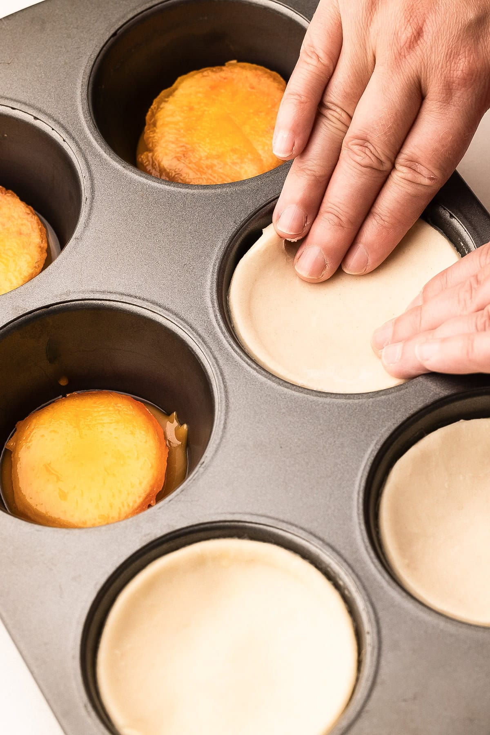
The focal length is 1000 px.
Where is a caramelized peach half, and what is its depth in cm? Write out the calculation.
Location: (87, 461)
Opposite edges: (12, 483), (164, 437)
Span in pixels = sqrt((164 - 12)^2 + (483 - 437)^2) = 159 px
Physical span: about 6.2 cm
Distance = focal length * physical span / span in pixels = 1000 * 6.2 / 159 = 39.0 cm
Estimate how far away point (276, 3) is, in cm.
47.1
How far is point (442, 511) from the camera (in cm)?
37.0
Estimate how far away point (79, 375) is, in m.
0.42
